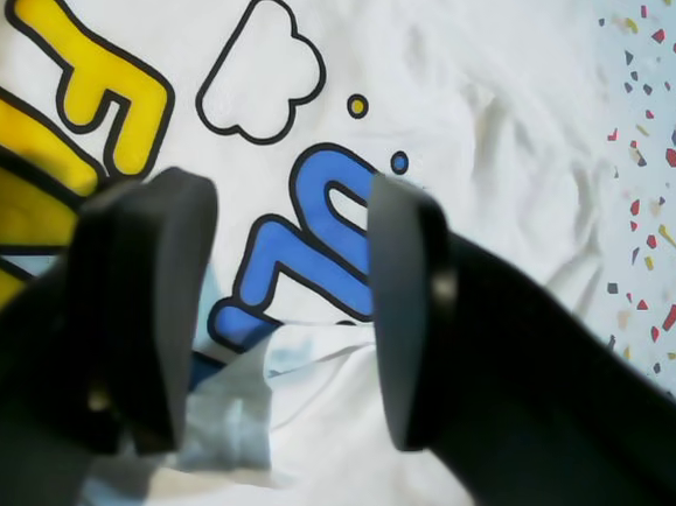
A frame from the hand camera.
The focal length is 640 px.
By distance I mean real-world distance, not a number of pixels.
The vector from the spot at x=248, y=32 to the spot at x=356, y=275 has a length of 4.5 inches.
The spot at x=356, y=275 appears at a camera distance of 11.3 inches.
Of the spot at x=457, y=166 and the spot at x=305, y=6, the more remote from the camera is the spot at x=457, y=166.
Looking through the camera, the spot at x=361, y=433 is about 11.2 inches away.
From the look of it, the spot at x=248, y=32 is 10.4 inches from the camera.
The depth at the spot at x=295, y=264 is 10.6 inches.
